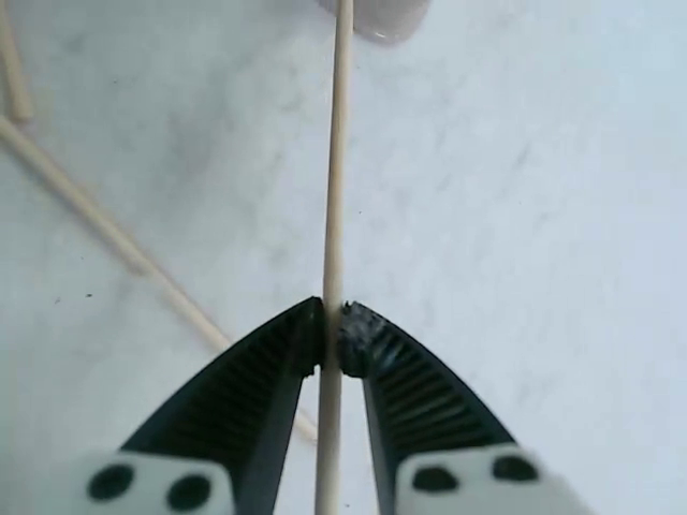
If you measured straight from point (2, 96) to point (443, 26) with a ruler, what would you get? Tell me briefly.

Just about 18.8 centimeters.

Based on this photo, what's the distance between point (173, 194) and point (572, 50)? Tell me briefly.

Looks like 22.2 centimeters.

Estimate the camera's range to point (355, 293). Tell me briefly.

I'd say 20.9 centimeters.

